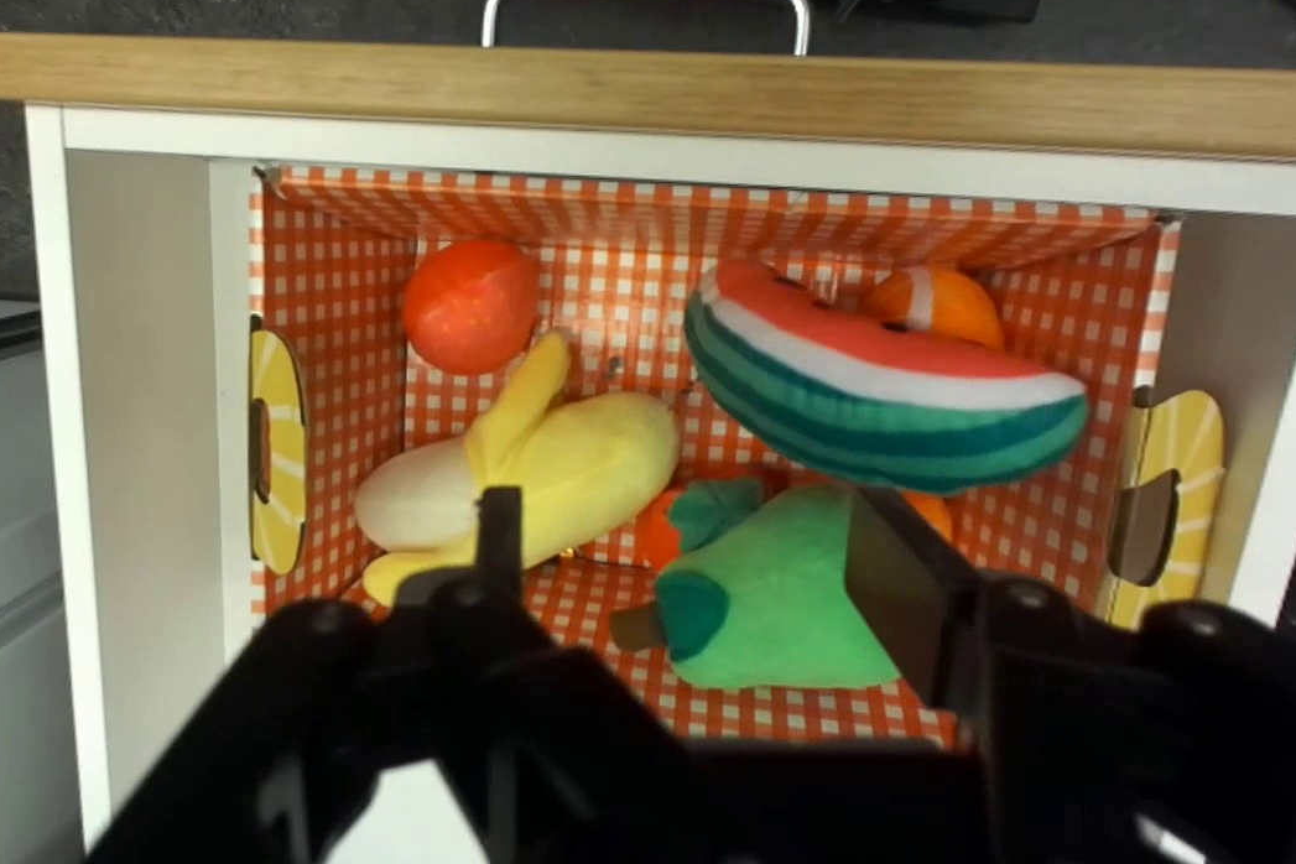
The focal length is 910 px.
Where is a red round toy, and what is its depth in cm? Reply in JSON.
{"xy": [468, 306], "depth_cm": 32.7}
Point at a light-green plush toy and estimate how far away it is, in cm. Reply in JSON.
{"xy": [770, 604], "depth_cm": 27.7}
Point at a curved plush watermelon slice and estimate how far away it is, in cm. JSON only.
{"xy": [868, 388], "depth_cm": 26.4}
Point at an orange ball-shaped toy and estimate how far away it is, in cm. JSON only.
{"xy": [968, 306], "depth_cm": 30.4}
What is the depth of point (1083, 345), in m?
0.266
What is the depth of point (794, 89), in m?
0.225
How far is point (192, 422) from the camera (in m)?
0.406
